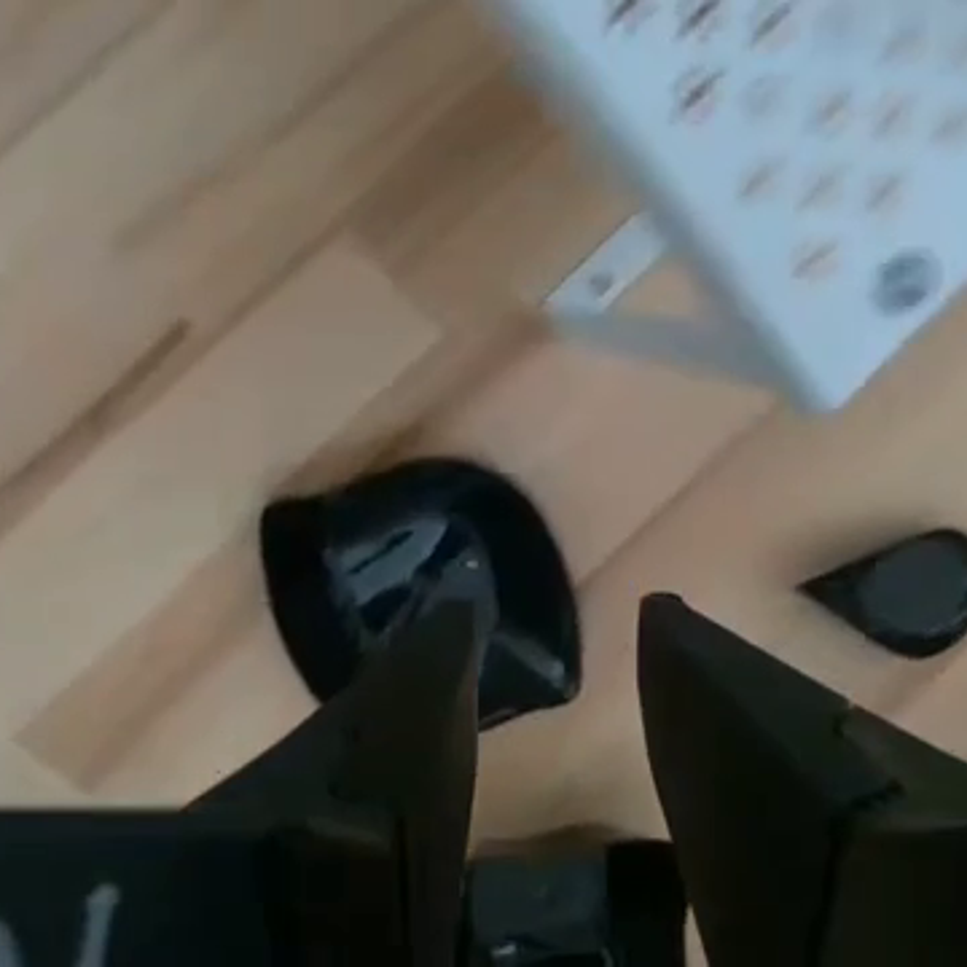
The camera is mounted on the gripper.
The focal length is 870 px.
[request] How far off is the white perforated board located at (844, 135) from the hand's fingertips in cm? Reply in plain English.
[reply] That's about 9.1 cm.
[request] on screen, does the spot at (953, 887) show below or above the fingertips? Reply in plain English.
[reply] In the image, the spot at (953, 887) is below the fingertips.
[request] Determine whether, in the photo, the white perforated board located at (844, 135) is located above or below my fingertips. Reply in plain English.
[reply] In the photo, the white perforated board located at (844, 135) is above the fingertips.
